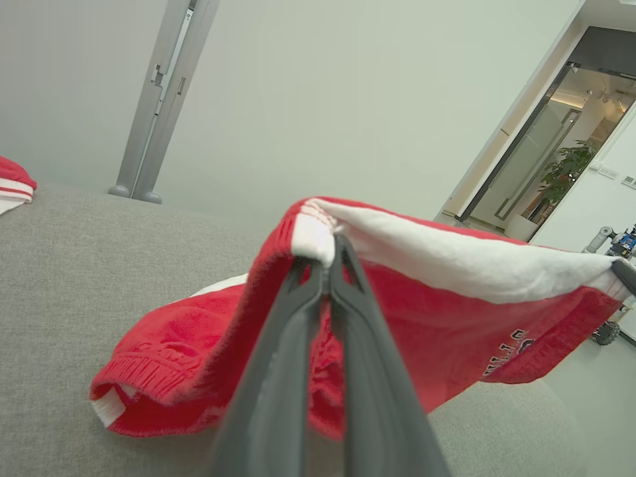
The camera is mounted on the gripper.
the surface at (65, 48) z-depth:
52 cm
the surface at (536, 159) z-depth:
435 cm
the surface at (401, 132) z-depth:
94 cm
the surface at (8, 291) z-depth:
23 cm
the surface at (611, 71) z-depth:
334 cm
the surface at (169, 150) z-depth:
69 cm
